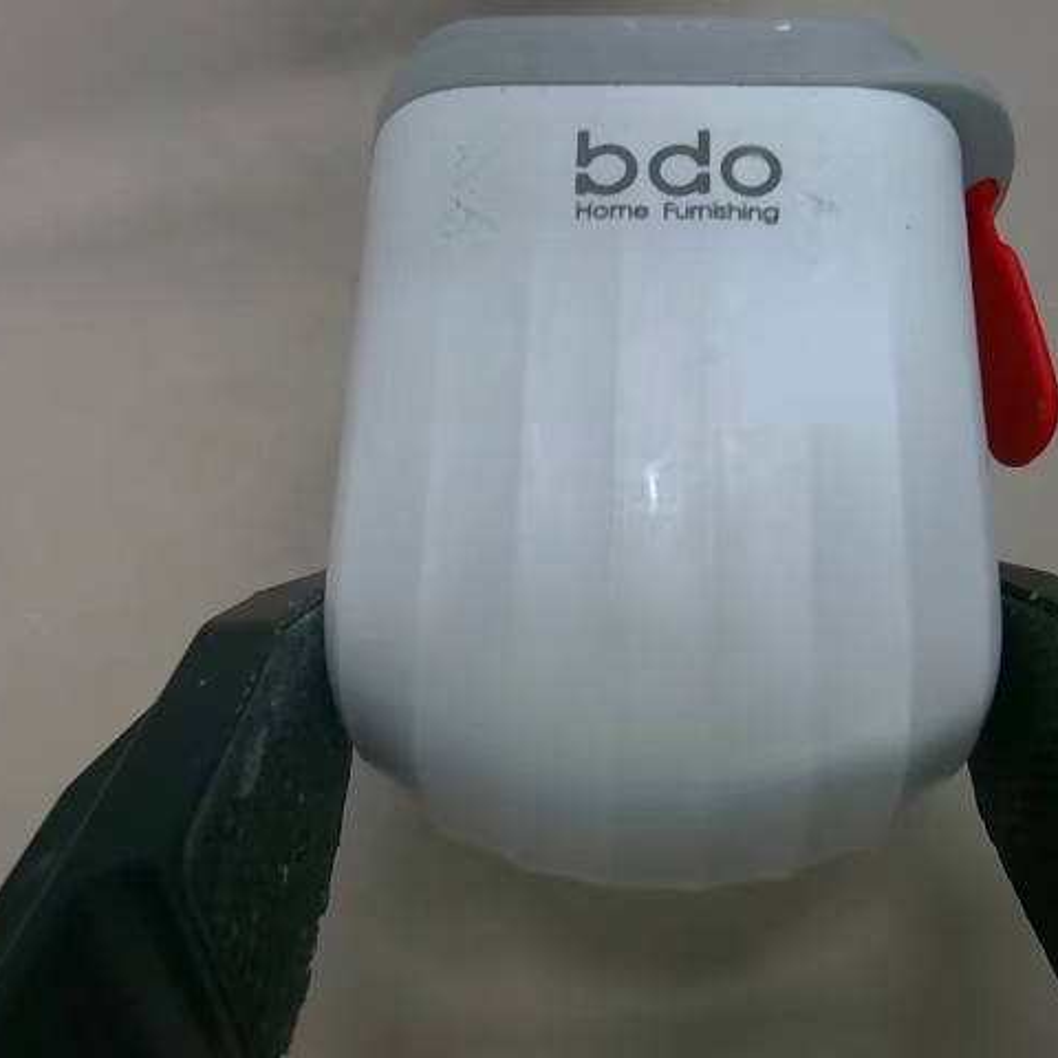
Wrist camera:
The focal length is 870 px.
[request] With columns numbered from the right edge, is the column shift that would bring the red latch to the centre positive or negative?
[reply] Positive.
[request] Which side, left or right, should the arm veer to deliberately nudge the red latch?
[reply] Right.
